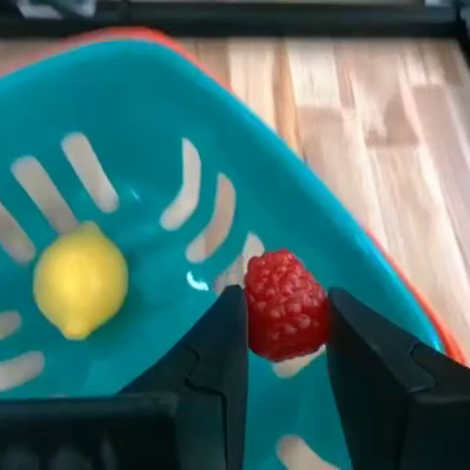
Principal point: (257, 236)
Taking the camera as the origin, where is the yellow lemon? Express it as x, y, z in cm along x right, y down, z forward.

(-8.3, 2.3, 19.9)

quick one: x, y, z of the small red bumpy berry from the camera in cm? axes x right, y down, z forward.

(0.7, 1.7, 10.0)

